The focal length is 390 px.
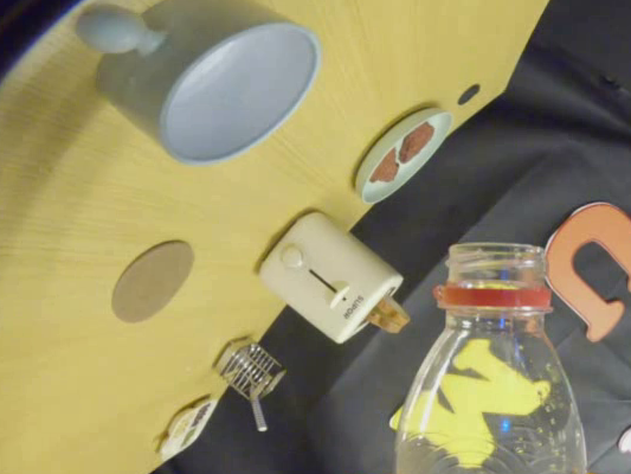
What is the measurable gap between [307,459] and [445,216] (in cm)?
74.3

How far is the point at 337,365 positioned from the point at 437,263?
33.5 centimetres

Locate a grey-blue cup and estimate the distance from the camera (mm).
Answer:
(223, 78), 141 mm

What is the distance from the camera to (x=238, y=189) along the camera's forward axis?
0.37m

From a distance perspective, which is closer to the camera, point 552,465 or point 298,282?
point 552,465

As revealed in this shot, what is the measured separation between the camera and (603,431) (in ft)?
2.19

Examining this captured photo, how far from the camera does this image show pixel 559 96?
74.3cm

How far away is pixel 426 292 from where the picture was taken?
783 millimetres

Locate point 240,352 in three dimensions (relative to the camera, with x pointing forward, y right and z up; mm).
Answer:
(649, -141, -213)

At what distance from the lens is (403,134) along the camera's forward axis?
1.647ft

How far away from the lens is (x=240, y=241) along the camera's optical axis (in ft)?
1.49

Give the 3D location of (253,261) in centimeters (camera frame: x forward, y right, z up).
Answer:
(53.0, -8.5, -3.3)

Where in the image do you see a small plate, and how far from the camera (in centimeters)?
(401, 154), 59.9 centimeters

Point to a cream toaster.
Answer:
[329, 277]

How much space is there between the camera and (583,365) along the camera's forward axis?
27.54 inches

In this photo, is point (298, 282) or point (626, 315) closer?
point (298, 282)

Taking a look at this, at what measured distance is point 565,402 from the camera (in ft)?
0.25

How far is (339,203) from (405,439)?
538 millimetres

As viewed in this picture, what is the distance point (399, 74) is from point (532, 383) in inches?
16.00

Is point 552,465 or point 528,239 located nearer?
point 552,465

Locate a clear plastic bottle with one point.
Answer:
[489,439]

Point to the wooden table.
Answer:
(39, 404)

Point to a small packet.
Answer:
[188, 427]
